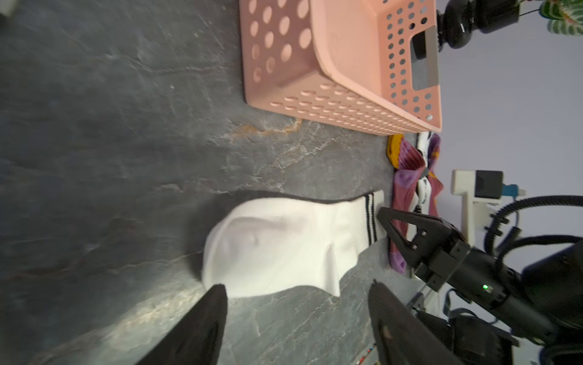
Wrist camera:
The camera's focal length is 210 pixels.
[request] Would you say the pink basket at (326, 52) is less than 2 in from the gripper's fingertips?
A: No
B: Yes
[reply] A
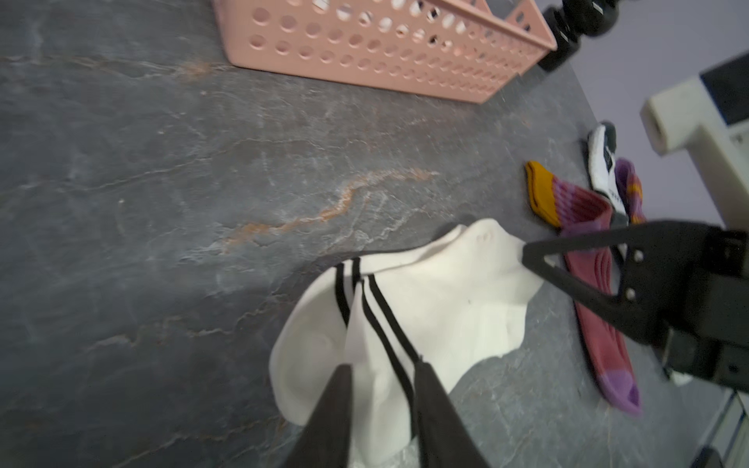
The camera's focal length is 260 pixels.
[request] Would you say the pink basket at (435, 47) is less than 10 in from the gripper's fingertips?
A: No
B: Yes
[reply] B
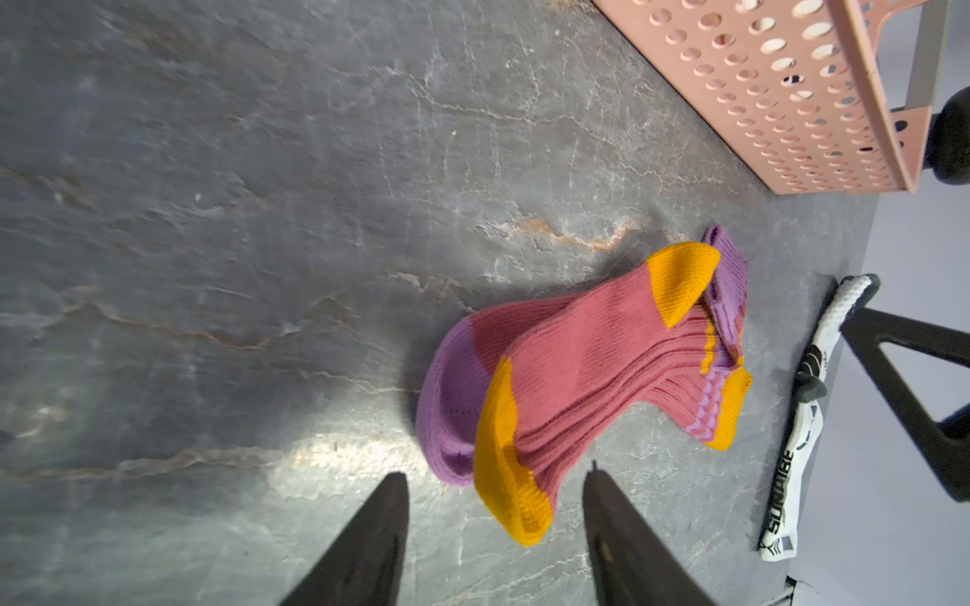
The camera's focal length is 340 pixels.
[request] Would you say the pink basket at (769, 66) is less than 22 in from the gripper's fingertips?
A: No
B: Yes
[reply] B
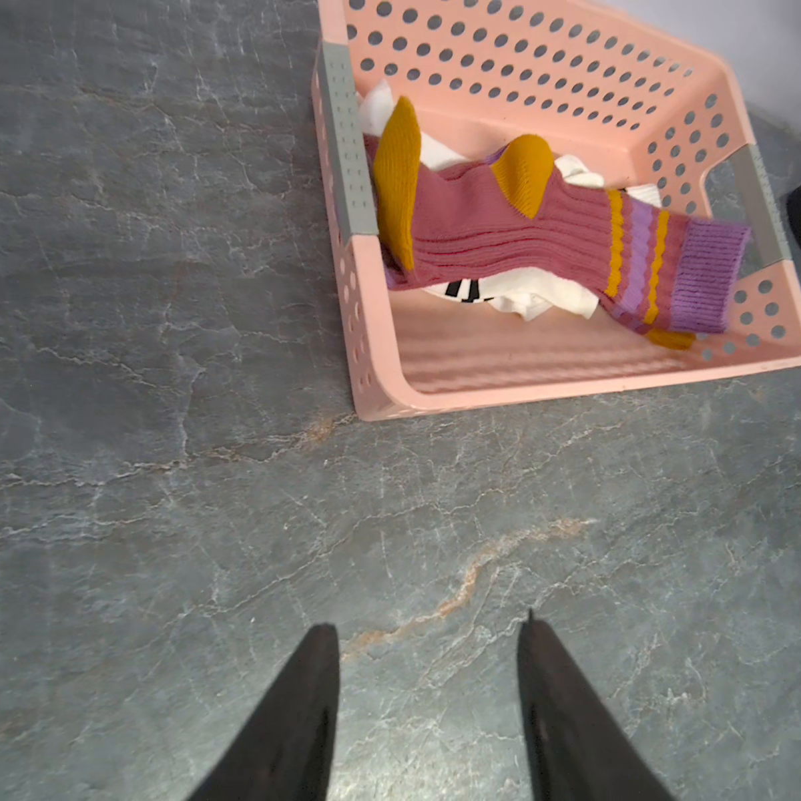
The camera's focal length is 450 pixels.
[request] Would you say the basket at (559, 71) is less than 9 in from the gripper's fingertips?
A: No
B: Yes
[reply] A
